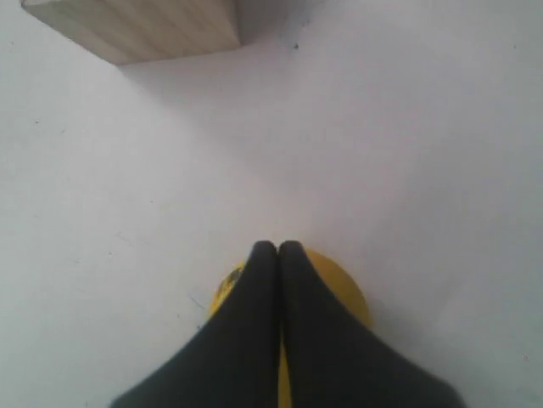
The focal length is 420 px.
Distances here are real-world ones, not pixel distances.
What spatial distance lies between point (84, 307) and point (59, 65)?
11.5 centimetres

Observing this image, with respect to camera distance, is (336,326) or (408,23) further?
(408,23)

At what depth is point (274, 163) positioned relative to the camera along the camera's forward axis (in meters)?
0.19

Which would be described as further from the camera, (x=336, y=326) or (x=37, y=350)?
(x=37, y=350)

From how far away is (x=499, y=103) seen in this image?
0.593 ft

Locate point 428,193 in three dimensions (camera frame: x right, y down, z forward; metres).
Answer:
(0.068, 0.003, 0.180)

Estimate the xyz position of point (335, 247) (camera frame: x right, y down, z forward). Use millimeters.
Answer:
(28, 27, 181)

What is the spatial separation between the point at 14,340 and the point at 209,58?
158 millimetres

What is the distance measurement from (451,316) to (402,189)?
0.06 metres

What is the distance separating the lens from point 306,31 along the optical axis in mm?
192

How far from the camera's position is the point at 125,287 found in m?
0.19

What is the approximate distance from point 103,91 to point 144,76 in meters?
0.02

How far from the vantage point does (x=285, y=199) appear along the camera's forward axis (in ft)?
0.61

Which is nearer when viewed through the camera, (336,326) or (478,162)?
(336,326)

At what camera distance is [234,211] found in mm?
189

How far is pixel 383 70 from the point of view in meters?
0.19

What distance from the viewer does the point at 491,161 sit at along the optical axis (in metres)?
0.18

